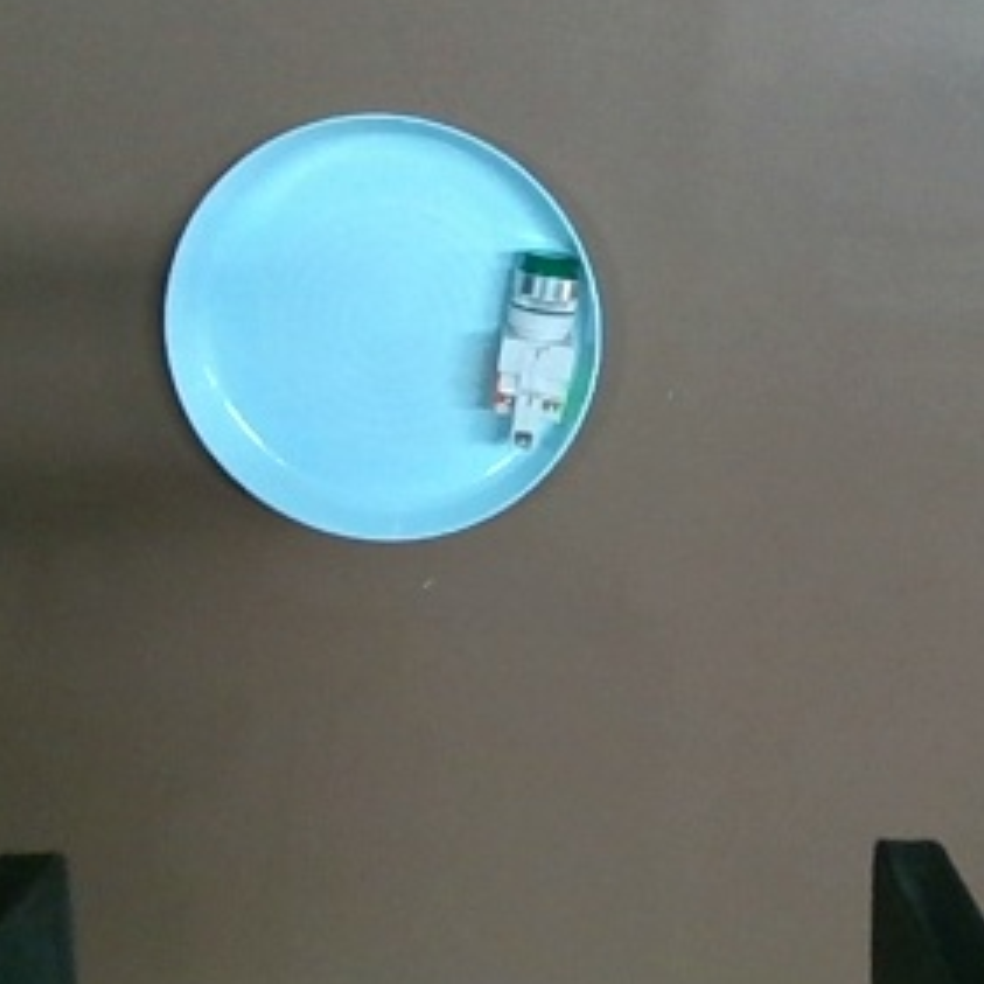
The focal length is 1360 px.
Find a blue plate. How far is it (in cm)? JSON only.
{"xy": [337, 264], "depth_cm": 58.3}
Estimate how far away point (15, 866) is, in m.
0.14
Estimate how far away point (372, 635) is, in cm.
62.7
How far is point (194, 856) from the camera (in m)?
0.66
